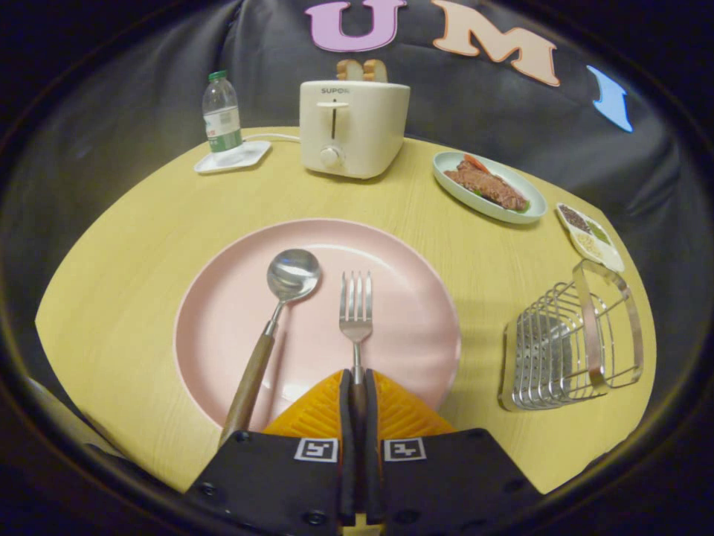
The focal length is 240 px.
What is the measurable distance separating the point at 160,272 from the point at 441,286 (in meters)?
0.29

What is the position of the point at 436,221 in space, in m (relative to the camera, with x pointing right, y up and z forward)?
(0.096, 0.065, 0.277)

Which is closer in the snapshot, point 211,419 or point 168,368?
point 211,419

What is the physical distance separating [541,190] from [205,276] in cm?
59.3

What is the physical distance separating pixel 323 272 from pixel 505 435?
22.6 cm

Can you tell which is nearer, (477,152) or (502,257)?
(502,257)

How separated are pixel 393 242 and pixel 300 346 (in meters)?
0.12

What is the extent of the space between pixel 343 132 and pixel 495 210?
218 millimetres

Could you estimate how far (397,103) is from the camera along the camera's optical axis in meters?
0.26

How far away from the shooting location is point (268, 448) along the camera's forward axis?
55 millimetres

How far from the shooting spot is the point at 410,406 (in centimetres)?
9.3

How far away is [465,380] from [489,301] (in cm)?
9.1

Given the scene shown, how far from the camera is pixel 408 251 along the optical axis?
7.84 inches

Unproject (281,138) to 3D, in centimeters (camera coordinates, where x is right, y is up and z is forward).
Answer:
(-16.8, 33.1, 45.2)

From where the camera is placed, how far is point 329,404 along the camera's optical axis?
98 millimetres

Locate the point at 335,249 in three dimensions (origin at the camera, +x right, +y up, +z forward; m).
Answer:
(-0.020, 0.019, 0.224)

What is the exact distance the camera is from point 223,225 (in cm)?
26.0

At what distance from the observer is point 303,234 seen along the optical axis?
220 millimetres

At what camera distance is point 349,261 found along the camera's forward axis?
0.22 metres

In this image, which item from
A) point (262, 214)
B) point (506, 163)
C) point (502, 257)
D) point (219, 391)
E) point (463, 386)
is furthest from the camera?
point (506, 163)

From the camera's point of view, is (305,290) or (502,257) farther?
(502,257)

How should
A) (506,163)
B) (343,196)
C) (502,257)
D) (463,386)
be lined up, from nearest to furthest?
(463,386) → (502,257) → (343,196) → (506,163)

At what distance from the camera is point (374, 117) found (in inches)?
9.42
